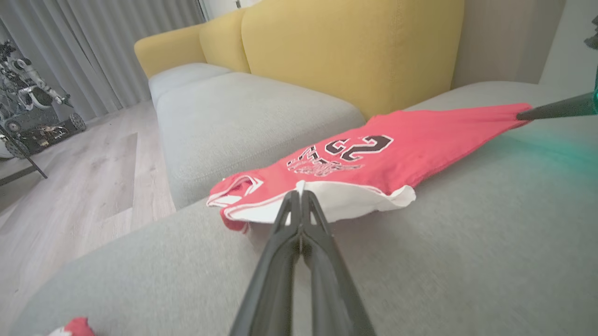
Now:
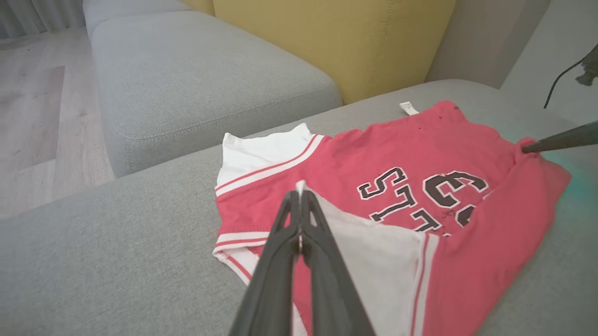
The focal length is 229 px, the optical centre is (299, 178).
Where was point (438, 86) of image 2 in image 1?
[460, 92]
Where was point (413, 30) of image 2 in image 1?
[423, 46]
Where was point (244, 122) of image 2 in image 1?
[276, 155]
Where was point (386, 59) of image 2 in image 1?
[402, 78]
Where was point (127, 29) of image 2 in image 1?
[182, 96]
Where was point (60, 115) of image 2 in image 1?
[135, 171]
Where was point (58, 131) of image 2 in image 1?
[134, 185]
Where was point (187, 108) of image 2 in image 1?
[229, 149]
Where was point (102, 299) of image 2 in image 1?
[166, 295]
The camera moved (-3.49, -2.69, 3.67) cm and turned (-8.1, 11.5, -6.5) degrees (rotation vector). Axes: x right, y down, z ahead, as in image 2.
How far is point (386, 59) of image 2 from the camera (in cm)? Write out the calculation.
Match in image 1: (402, 78)
Lens distortion: small
With the camera's turn undone = (402, 78) rotated by (8.1, -11.5, 6.5) degrees = (368, 56)
Parallax in x = 368 - 386 = -18 px
Pixels from centre = 368 - 299 = 69 px
Depth = (focal length · move right - pixels from centre · move ahead) / parallax = (229 · (-3.49) - 69 · 3.67) / (-18) = (-799.21 - 253.23) / (-18) = -1052.44 / (-18) = 58.5 cm
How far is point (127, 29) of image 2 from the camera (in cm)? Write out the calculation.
Match in image 1: (182, 96)
Lens distortion: too large to triangulate
Depth ≈ 82.9 cm
